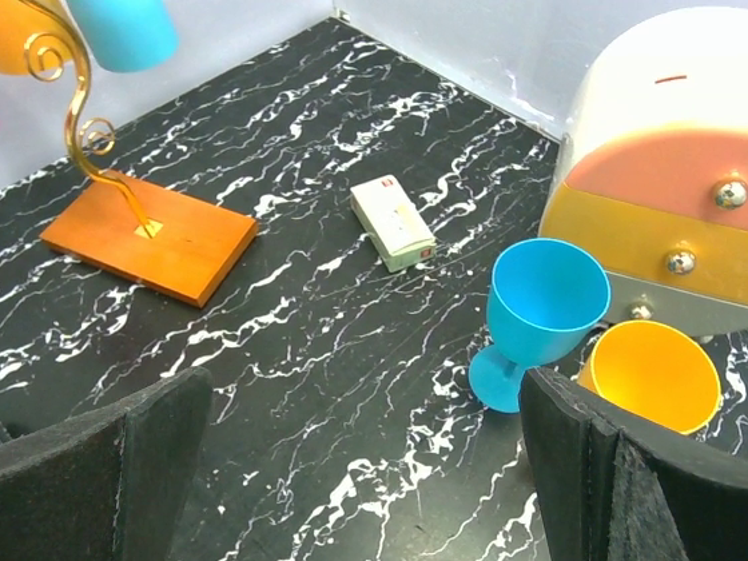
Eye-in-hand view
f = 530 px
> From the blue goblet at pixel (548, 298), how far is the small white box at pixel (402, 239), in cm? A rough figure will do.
They're about 19cm apart.
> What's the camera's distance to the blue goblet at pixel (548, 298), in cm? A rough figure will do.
Close to 43cm.
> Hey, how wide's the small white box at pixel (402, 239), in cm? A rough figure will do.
Around 6cm, I'd say.
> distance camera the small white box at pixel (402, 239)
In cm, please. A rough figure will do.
It's 56cm away.
